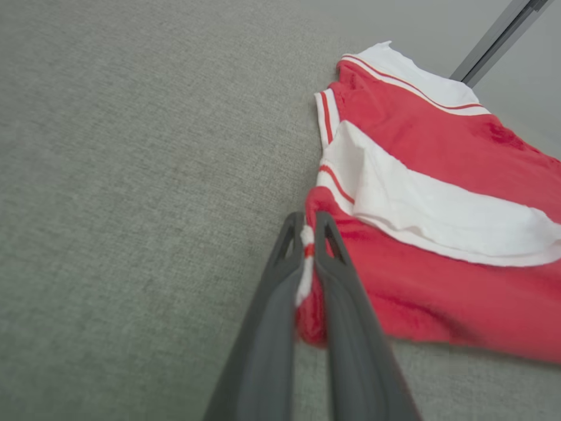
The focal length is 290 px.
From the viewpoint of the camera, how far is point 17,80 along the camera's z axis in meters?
0.145

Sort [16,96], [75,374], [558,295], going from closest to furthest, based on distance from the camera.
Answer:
[75,374]
[16,96]
[558,295]

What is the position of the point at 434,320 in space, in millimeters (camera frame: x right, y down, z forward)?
(75, 55, 136)

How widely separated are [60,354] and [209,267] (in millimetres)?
53

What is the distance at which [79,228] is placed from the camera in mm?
119

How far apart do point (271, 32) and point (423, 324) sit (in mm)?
252

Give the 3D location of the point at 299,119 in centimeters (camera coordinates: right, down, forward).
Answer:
(1.2, -5.8, 18.6)

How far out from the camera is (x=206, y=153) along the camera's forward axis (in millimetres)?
151

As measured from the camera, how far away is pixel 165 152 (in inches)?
5.71

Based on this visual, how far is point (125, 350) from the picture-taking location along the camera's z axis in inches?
4.07

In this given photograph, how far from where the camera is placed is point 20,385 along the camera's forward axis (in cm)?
9.2

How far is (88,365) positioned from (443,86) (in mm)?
349

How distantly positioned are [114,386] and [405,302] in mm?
117

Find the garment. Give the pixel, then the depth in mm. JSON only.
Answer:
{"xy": [500, 174], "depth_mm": 222}

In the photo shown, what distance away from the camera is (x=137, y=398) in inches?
3.83

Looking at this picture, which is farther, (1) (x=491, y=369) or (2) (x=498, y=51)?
(2) (x=498, y=51)

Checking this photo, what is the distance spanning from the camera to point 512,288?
0.157 metres

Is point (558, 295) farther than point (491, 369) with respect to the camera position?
Yes
